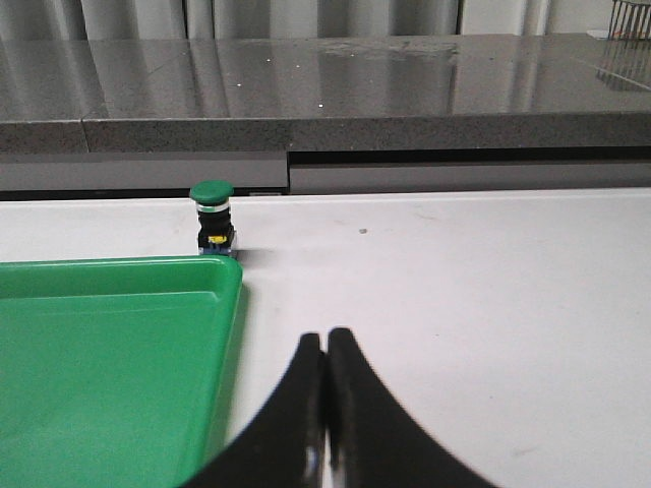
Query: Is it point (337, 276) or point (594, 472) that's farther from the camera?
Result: point (337, 276)
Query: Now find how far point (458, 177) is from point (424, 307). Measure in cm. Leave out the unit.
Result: 24.5
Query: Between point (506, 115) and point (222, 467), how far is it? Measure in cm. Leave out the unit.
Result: 55.9
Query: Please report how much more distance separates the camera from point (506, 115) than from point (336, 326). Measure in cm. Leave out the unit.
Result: 16.5
